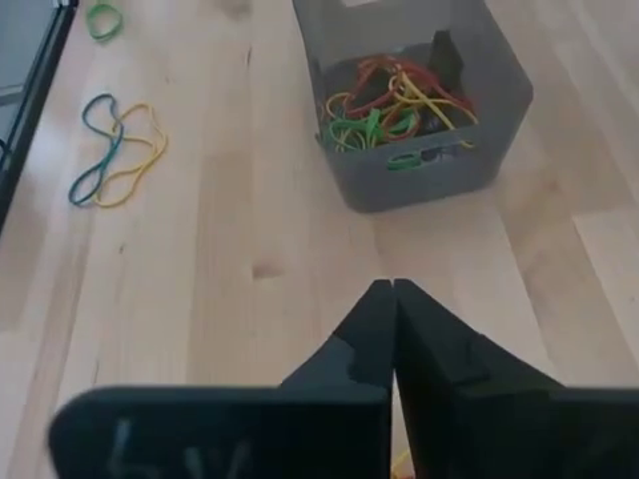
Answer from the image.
If I'm looking through this camera, how far away is point x=494, y=49?
=> Approx. 30.5 cm
If I'm looking through this camera, how far away is point x=378, y=111?
=> Approx. 33.8 cm
If I'm looking through this camera, how far away is point x=413, y=411?
=> Approx. 8.2 cm
If I'm looking through this camera, how far away is point x=527, y=426?
=> Approx. 4.0 cm
If I'm looking through this camera, how far away is point x=533, y=270?
=> Approx. 28.5 cm
If I'm looking through this camera, how far away is point x=591, y=297?
=> Approx. 26.9 cm
